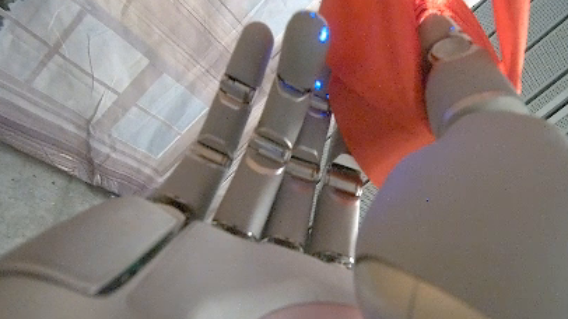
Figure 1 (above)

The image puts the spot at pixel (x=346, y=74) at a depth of 11.0 centimetres.
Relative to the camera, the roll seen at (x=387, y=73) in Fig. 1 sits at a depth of 10.1 centimetres.
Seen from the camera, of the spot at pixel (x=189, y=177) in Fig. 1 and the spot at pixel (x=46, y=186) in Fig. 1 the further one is the spot at pixel (x=46, y=186) in Fig. 1.
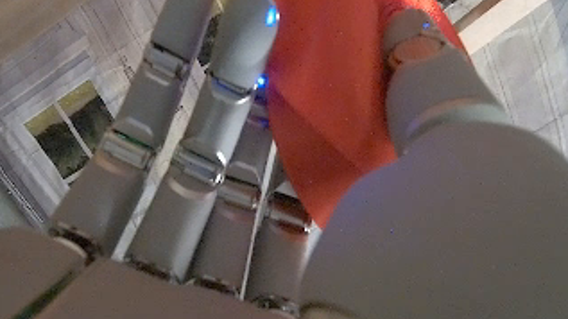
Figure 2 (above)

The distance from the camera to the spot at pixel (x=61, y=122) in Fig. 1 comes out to 65.1 centimetres.
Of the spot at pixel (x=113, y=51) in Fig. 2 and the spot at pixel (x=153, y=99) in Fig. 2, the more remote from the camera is the spot at pixel (x=113, y=51) in Fig. 2.
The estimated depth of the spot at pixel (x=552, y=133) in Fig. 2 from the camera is 71.1 centimetres.
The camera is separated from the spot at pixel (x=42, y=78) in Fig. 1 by 59.3 centimetres.
